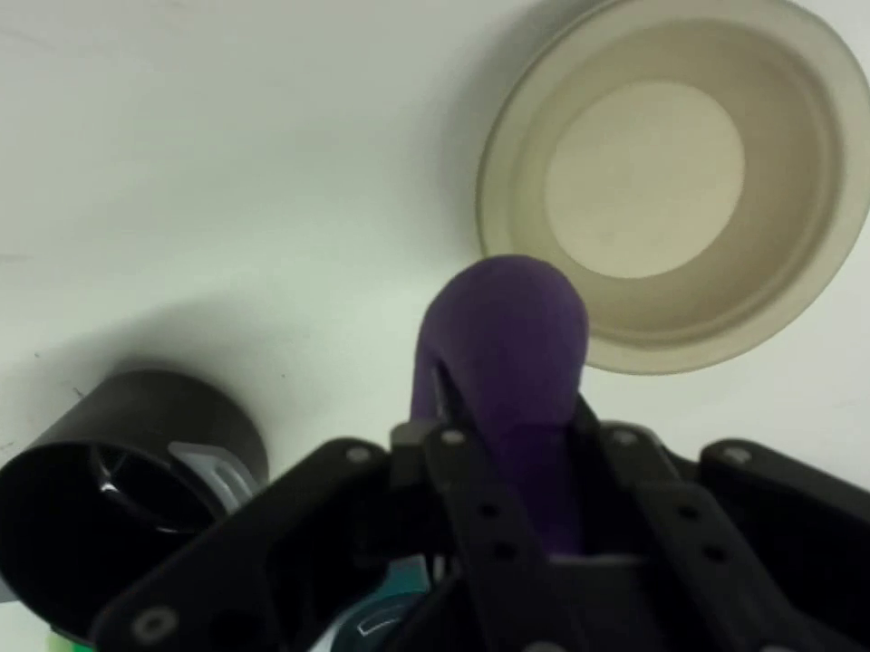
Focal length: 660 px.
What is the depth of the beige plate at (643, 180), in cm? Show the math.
True size ~ 15.5 cm
Edges: (559, 35), (810, 301)
Size in pixels = sqrt((810 - 559)**2 + (301 - 35)**2) = 366 px
Depth = focal length * true size / size in pixels = 660 * 15.5 / 366 = 28.0 cm
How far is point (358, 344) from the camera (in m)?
0.34
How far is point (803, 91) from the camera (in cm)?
26.1
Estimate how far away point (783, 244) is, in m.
0.29
